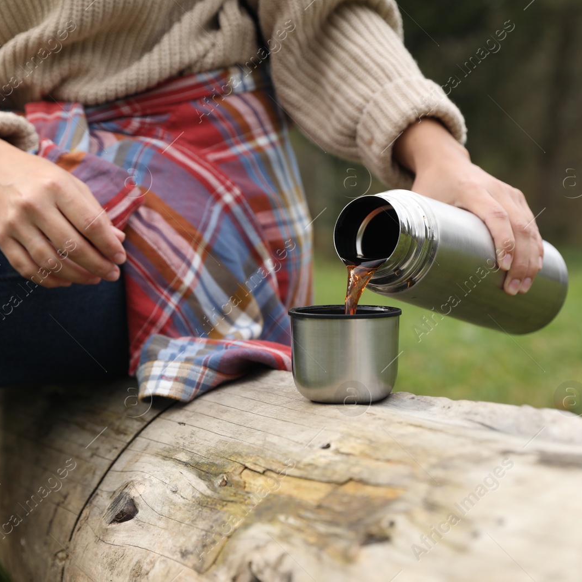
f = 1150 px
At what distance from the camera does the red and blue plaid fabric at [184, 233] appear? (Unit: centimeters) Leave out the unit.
78.3

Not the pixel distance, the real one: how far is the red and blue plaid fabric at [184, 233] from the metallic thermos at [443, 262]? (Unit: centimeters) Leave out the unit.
18.1

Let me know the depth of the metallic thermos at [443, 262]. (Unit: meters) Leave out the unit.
0.709

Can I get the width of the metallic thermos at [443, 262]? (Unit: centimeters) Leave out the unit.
6.6

